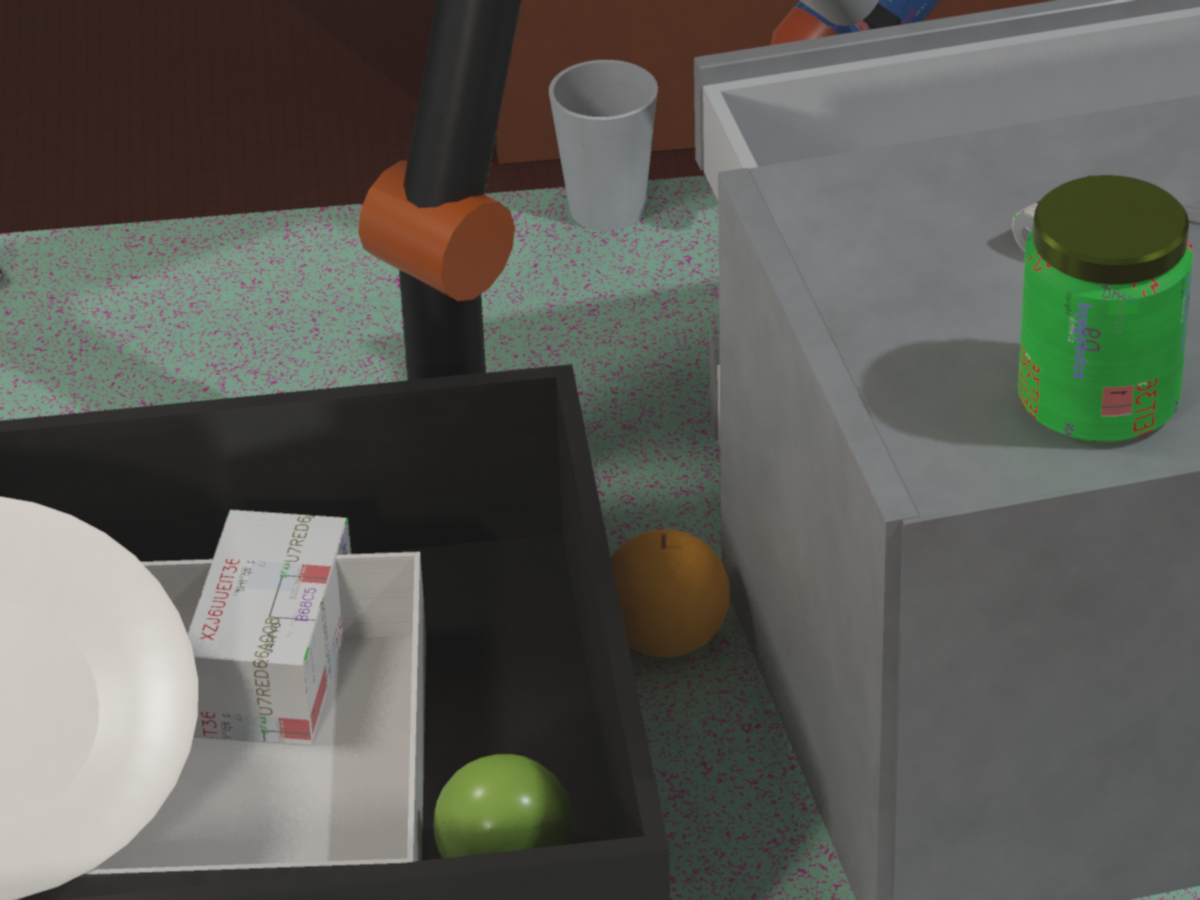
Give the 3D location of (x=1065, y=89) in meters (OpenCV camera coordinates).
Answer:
(0.272, -0.211, 2.192)

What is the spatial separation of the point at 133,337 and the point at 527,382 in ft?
1.162

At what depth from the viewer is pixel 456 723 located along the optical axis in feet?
6.892

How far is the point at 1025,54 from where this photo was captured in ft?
7.120

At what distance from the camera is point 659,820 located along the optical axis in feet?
6.132

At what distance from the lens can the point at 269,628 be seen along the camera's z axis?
2.071 m

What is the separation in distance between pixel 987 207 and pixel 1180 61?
0.275m

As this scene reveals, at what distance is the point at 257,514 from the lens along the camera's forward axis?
2.149 metres

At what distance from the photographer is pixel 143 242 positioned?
2478mm

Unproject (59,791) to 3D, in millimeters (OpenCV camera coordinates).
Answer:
(-284, 179, 1970)

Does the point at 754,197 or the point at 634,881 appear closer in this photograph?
the point at 634,881

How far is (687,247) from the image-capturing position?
2.457 m

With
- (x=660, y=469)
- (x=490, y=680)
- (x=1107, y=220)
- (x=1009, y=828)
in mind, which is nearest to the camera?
(x=1107, y=220)

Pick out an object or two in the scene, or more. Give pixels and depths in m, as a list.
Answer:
- cup (604,140): 2.419 m
- box (268,627): 2.072 m

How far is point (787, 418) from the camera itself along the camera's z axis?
1952 mm

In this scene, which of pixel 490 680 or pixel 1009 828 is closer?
pixel 1009 828

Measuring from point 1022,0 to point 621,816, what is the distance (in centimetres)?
177.5

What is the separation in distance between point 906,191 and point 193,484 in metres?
0.462
